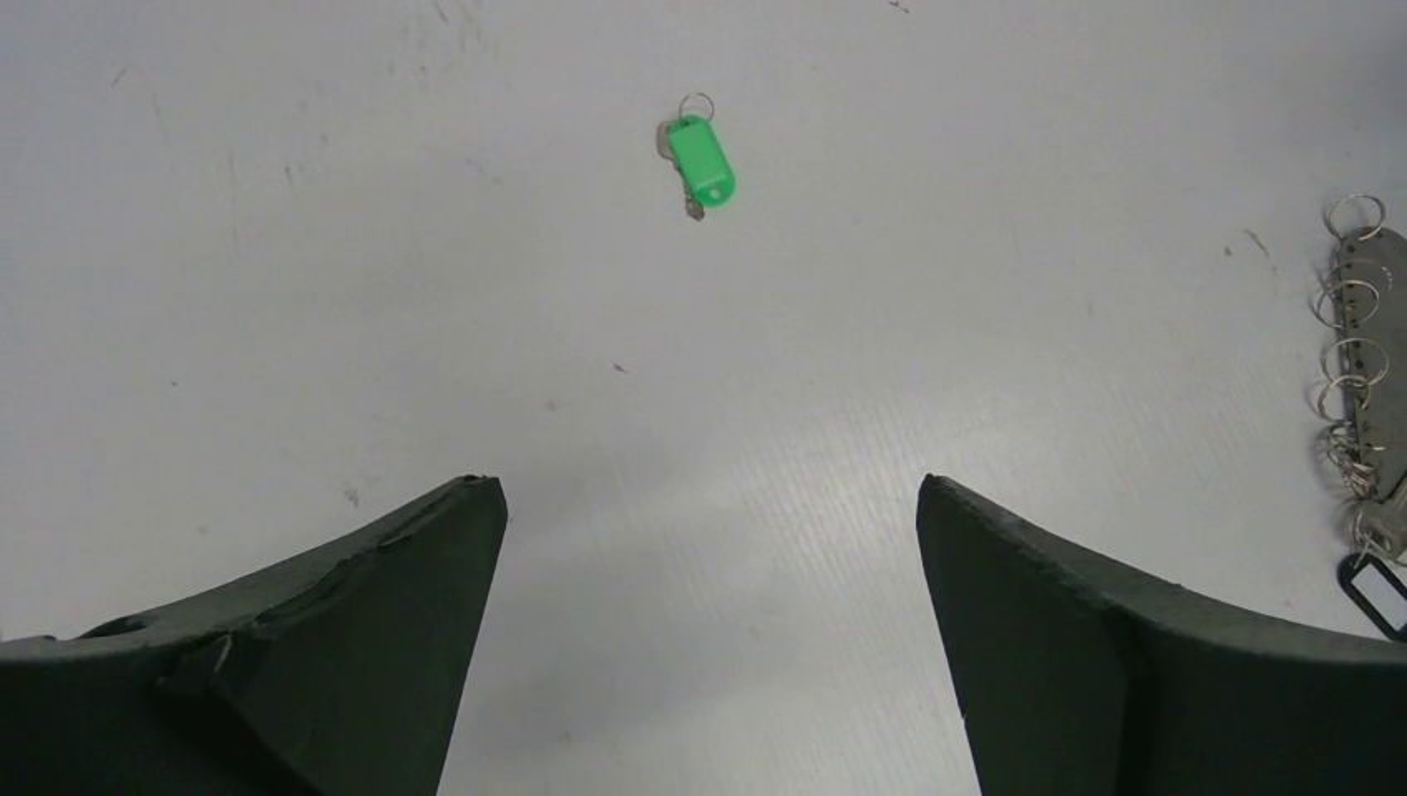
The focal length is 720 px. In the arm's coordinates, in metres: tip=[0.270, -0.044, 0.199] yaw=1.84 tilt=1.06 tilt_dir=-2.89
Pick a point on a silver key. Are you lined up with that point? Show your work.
Silver key: pixel (661, 133)
Where the gripper would land if it went straight down: (698, 518)
Offset right in the picture ≈ -0.020 m
Offset up in the picture ≈ 0.188 m
Picture right, in the arm's axes = (cos(yaw), sin(yaw)) = (cos(1.84), sin(1.84)) = (-0.266, 0.964)
Picture up, in the arm's axes = (-sin(yaw), cos(yaw)) = (-0.964, -0.266)
Move = offset right × picture right + offset up × picture up = -0.020 × (-0.266, 0.964) + 0.188 × (-0.964, -0.266) = (-0.176, -0.069) m
Goal = tip + move = (0.270, -0.044) + (-0.176, -0.069) = (0.094, -0.113) m
Length of the move = √((-0.176)² + (-0.069)²) = 0.189 m
Lined up (within 0.02 m)? 0.189 ≥ 0.02, so no
